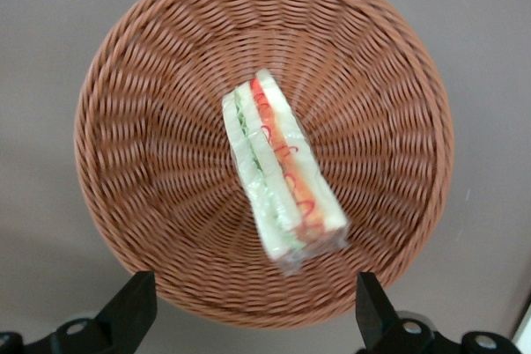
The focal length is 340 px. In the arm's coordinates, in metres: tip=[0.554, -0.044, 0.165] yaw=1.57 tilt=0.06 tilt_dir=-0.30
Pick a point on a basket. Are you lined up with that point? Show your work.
Basket: at (357, 75)
Going straight down, the gripper lands at: (263, 245)
Gap right in the picture ~ 0.073 m
Gap up in the picture ~ 0.098 m
Picture right, in the arm's axes = (cos(yaw), sin(yaw)) = (cos(1.57), sin(1.57)) = (0.001, 1.000)
Picture up, in the arm's axes = (-sin(yaw), cos(yaw)) = (-1.000, 0.001)
Move = gap right * picture right + gap up * picture up = 0.073 * (0.001, 1.000) + 0.098 * (-1.000, 0.001) = (-0.098, 0.073) m
Target = tip + move = (0.554, -0.044) + (-0.098, 0.073) = (0.456, 0.029) m
Distance to move = sqrt((-0.098)**2 + 0.073**2) = 0.122 m
Lined up (within 0.02 m)? 0.122 >= 0.02, so no
